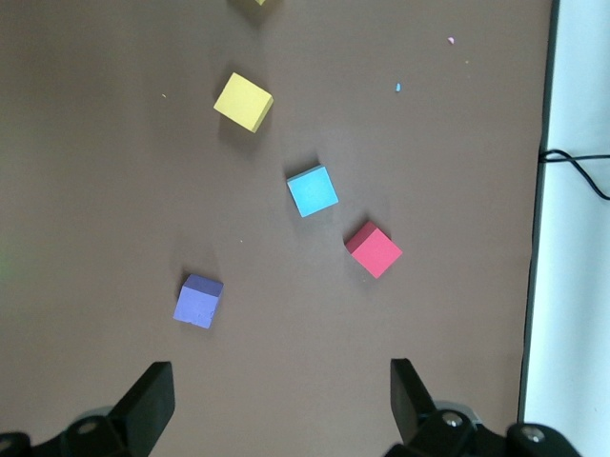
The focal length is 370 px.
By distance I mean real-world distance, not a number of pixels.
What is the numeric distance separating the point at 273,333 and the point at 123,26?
1.793 feet

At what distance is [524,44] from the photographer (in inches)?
22.83

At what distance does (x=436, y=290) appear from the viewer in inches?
25.98

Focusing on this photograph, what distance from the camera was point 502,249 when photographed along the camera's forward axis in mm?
650

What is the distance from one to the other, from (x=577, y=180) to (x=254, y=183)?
0.551m

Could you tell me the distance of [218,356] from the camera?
2.176 ft

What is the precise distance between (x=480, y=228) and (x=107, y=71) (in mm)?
658

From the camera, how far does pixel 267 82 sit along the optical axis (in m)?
0.572

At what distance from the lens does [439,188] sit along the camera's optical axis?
62.1 centimetres

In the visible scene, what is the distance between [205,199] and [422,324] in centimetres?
44.4

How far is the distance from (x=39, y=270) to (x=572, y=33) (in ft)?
3.106

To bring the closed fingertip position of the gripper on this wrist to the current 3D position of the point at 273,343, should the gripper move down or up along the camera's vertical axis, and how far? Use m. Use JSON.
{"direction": "down", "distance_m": 0.144}

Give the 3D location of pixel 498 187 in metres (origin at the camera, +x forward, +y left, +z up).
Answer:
(0.626, -0.325, 0.073)

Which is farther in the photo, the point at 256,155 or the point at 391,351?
the point at 391,351

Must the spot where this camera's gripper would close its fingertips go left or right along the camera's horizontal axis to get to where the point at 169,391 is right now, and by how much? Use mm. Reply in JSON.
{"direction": "left", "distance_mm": 43}

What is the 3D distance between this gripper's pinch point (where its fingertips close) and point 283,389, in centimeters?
57.4

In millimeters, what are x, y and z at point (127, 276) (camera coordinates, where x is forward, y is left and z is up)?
(623, 306, -79)

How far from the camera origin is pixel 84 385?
0.660 m

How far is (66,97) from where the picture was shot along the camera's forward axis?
1.836 feet

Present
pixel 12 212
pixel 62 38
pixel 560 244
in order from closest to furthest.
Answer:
pixel 62 38, pixel 12 212, pixel 560 244

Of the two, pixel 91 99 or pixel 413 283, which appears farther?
pixel 413 283

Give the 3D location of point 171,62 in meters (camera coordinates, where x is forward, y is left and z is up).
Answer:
(0.559, 0.208, 0.256)

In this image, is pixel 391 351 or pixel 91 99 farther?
pixel 391 351

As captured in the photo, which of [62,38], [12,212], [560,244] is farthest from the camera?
[560,244]

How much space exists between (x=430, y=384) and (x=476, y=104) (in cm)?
51.1

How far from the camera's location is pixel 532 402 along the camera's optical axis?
0.716 metres

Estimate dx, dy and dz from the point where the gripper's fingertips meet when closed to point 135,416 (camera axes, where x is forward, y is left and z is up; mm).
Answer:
(-48, 44, 1)
